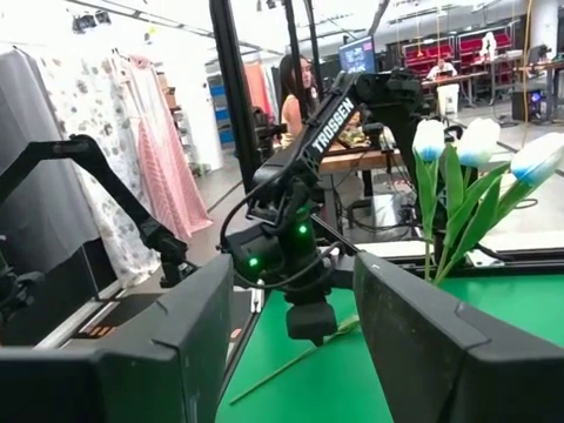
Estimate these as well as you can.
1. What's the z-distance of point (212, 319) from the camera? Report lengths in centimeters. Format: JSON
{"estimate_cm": 7.9}
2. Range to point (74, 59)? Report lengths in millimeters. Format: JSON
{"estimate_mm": 2818}
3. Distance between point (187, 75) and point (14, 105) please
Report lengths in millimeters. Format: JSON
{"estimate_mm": 2990}
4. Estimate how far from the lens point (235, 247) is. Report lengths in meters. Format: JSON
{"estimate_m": 0.487}
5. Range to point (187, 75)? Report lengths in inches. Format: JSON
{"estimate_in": 195.8}
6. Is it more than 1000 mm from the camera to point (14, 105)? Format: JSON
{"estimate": true}
